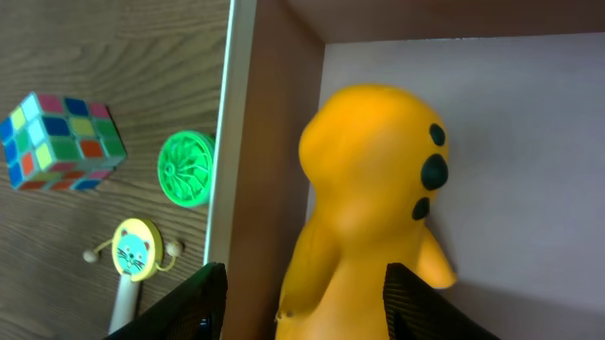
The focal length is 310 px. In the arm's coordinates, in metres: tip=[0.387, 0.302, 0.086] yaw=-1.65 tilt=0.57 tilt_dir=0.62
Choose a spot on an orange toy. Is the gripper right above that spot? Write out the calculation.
Orange toy: pixel (373, 199)
Spot straight below the gripper: (321, 261)
Error right in the picture ≈ 0.017 m
Error up in the picture ≈ 0.023 m
Picture right, in the arm's axes = (cos(yaw), sin(yaw)) = (cos(-1.65), sin(-1.65)) = (-0.079, -0.997)
Picture up, in the arm's axes = (-sin(yaw), cos(yaw)) = (0.997, -0.079)
Move = error right · picture right + error up · picture up = 0.017 · (-0.079, -0.997) + 0.023 · (0.997, -0.079) = (0.022, -0.019) m
Target = tip + move = (0.387, 0.302) + (0.022, -0.019) = (0.409, 0.283) m
Distance to move = √(0.022² + (-0.019)²) = 0.029 m
Lined up (within 0.02 m)? 0.029 ≥ 0.02, so no
